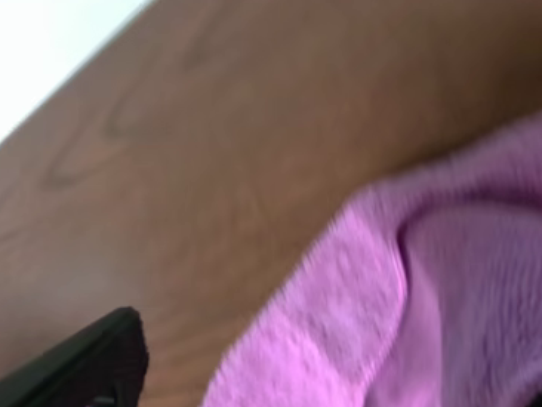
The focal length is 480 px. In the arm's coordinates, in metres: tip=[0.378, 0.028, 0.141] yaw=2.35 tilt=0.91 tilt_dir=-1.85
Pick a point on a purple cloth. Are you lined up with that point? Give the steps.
Purple cloth: at (391, 302)
Where the gripper would land, going straight down: (502, 344)
Gap right in the picture ≈ -0.046 m
Gap up in the picture ≈ 0.019 m
Picture right, in the arm's axes = (cos(yaw), sin(yaw)) = (cos(2.35), sin(2.35)) = (-0.703, 0.711)
Picture up, in the arm's axes = (-sin(yaw), cos(yaw)) = (-0.711, -0.703)
Move = gap right * picture right + gap up * picture up = -0.046 * (-0.703, 0.711) + 0.019 * (-0.711, -0.703) = (0.019, -0.046) m
Goal = tip + move = (0.378, 0.028) + (0.019, -0.046) = (0.397, -0.018) m
Distance to move = sqrt(0.019^2 + (-0.046)^2) = 0.050 m
Lined up (within 0.02 m)? 0.050 >= 0.02, so no
